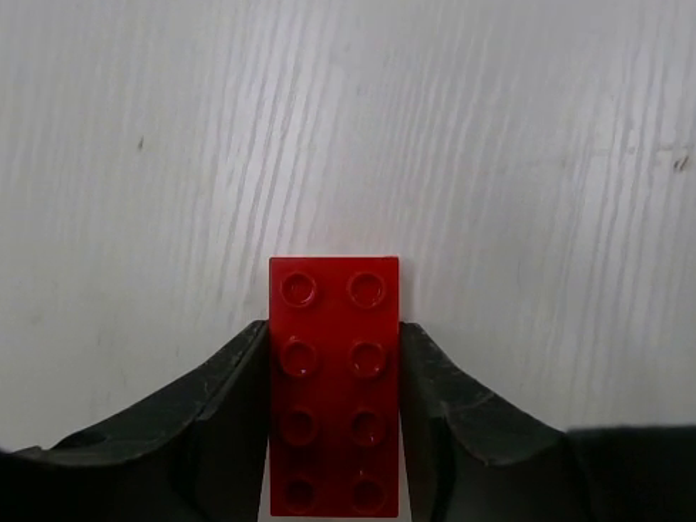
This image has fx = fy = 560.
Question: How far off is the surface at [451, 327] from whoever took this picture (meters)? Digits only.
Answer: 0.150

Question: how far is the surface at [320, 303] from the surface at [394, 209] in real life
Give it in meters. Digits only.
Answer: 0.034

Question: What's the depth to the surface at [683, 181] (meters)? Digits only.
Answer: 0.146

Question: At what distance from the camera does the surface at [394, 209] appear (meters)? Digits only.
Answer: 0.151

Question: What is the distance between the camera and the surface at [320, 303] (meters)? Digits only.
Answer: 0.138

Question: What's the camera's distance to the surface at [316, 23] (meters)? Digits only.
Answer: 0.153

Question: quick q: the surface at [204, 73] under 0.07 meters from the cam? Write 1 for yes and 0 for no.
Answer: 0

